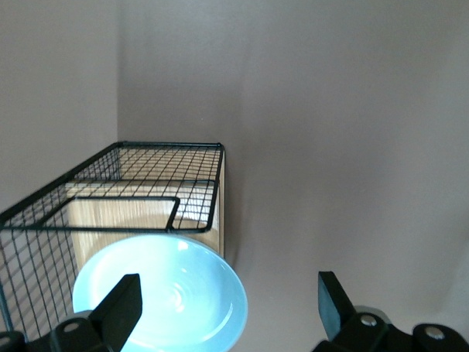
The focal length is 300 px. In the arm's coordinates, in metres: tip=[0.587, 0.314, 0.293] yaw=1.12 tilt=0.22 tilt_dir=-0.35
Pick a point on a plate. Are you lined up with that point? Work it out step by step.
Plate: at (195, 301)
Spot straight below the gripper: (235, 142)
Gap right in the image ≈ -0.046 m
Gap up in the image ≈ -0.138 m
Image right, in the arm's axes = (cos(yaw), sin(yaw)) = (cos(1.12), sin(1.12)) = (0.436, 0.900)
Image up, in the arm's axes = (-sin(yaw), cos(yaw)) = (-0.900, 0.436)
Move = gap right · image right + gap up · image up = -0.046 · (0.436, 0.900) + (-0.138) · (-0.900, 0.436) = (0.104, -0.102) m
Goal = tip + move = (0.587, 0.314) + (0.104, -0.102) = (0.691, 0.212) m
Length of the move = √(0.104² + (-0.102)²) = 0.146 m
Lined up (within 0.02 m)? 0.146 ≥ 0.02, so no
